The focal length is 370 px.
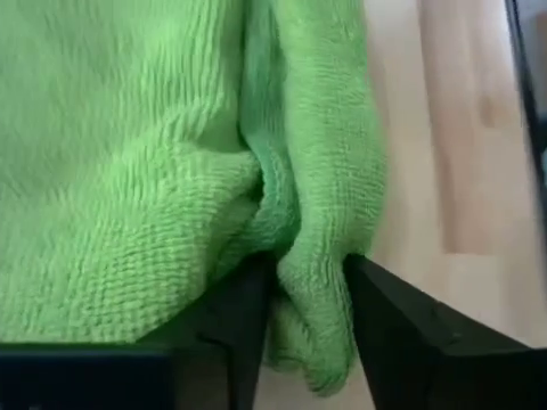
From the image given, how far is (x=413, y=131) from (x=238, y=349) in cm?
15.0

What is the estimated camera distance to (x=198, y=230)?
94mm

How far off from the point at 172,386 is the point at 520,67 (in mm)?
310

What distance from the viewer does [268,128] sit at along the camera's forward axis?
0.12m

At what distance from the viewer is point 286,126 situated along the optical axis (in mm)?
113

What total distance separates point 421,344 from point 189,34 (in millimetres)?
102

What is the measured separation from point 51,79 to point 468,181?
0.642ft

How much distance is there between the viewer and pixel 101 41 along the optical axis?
0.11m

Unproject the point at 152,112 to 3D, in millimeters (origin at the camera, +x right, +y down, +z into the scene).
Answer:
(-35, -27, 107)

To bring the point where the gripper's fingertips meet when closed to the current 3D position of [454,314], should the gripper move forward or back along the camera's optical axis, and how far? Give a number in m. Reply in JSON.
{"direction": "back", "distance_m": 0.040}

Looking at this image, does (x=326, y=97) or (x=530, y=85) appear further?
(x=530, y=85)

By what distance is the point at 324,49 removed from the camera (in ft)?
0.37

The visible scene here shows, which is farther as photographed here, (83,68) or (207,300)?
(83,68)

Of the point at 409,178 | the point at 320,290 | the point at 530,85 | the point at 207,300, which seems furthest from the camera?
the point at 530,85

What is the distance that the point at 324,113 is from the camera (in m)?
0.11

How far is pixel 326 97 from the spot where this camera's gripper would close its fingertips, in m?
0.05

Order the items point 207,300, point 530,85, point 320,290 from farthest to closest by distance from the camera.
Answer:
point 530,85 > point 320,290 > point 207,300

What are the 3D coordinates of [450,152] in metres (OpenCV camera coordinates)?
(0.095, -0.028, 0.195)

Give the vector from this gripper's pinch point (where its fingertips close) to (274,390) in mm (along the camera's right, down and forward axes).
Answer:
(-12, 37, 4)

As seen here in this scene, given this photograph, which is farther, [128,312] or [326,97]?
[326,97]

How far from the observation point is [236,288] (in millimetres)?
80

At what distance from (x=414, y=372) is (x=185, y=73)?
9.6cm

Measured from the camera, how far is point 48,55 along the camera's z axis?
0.11 meters

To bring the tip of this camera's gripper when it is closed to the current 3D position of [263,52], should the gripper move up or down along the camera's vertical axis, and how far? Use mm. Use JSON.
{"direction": "up", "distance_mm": 69}

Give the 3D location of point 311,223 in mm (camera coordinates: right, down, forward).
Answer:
(11, 5, 102)

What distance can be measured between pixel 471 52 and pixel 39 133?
0.24m

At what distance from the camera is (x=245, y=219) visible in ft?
0.35
